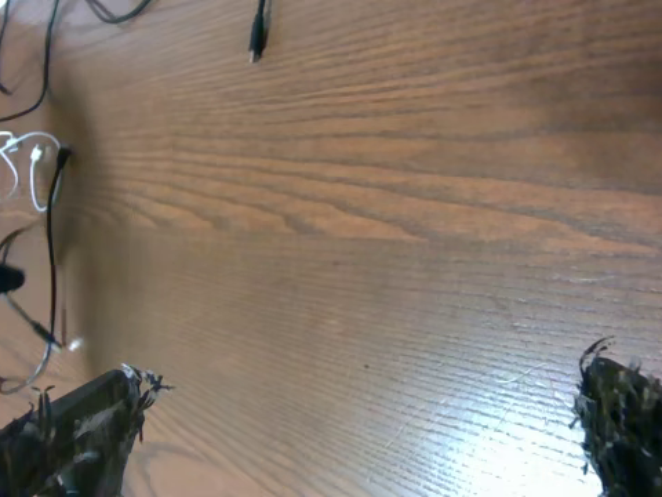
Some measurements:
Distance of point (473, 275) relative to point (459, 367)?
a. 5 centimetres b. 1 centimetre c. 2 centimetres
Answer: a. 5 centimetres
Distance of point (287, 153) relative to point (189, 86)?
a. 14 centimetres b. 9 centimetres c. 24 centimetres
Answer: a. 14 centimetres
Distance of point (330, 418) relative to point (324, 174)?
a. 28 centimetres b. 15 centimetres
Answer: b. 15 centimetres
